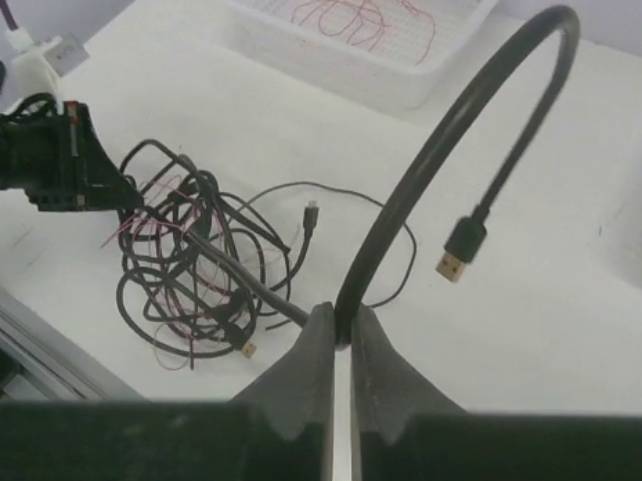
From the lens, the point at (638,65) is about 70.9 centimeters away.
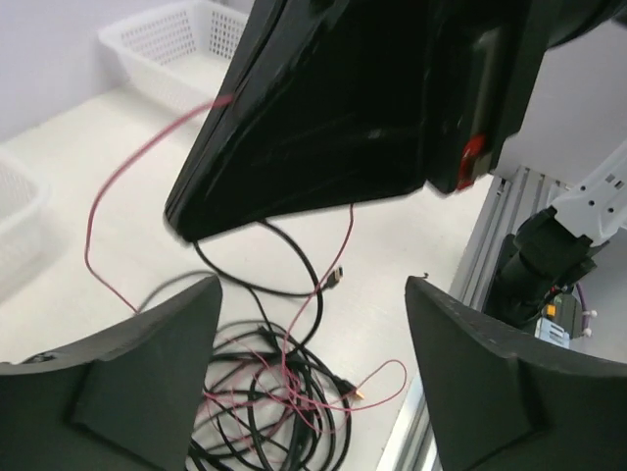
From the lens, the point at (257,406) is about 40.9 centimeters away.
